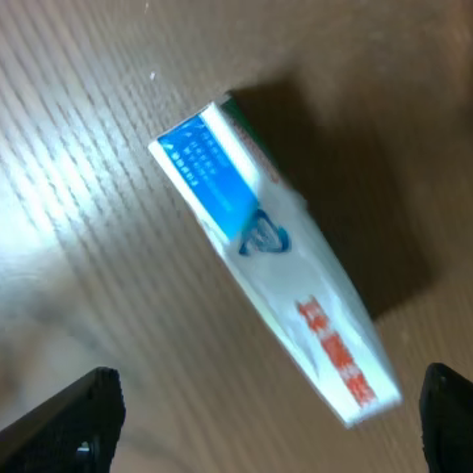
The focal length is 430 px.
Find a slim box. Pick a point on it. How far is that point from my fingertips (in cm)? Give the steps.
Where the fingertips would meet: at (255, 389), depth ≈ 9.5 cm
Slim box: at (264, 235), depth ≈ 12.9 cm
Ahead = object depth − fingertip depth = 12.9 − 9.5 = 3.4 cm
Right of the fingertips ≈ 0.2 cm
Down from the fingertips ≈ -3.5 cm
Distance = √(ahead² + right² + down²) = √(3.4² + 0.2² + (-3.5)²) = 4.9 cm
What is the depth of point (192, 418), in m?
0.216
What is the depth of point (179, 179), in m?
0.123
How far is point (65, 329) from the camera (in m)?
0.198
